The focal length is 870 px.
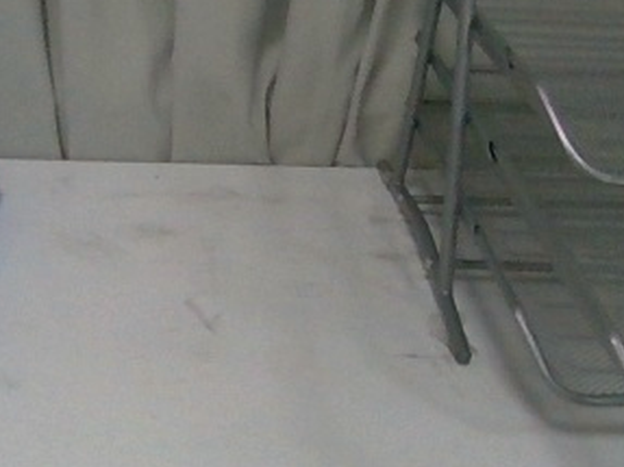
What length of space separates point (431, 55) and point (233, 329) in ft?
0.89

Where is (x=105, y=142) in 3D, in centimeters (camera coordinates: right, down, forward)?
(-17.8, -7.9, 73.1)

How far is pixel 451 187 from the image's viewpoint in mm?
572

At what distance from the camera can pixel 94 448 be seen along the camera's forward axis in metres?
0.46

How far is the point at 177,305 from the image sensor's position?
57.6 cm

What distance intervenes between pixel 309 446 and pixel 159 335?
129 millimetres

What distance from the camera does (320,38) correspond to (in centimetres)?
69.6

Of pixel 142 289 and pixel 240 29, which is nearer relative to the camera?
pixel 142 289

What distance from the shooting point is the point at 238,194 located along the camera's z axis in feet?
2.36

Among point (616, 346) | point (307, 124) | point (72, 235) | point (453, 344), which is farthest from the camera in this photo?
point (307, 124)

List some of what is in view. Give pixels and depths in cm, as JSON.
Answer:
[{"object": "rack", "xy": [457, 118], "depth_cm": 55.7}]

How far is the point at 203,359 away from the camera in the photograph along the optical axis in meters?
0.53

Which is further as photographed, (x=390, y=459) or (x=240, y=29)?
(x=240, y=29)

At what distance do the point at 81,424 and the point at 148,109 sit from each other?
1.070 ft

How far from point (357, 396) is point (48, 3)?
389 mm

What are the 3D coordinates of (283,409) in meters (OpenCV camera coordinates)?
(-0.017, 0.100, 0.497)

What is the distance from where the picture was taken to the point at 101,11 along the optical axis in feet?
2.16

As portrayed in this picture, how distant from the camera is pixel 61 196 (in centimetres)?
69.0
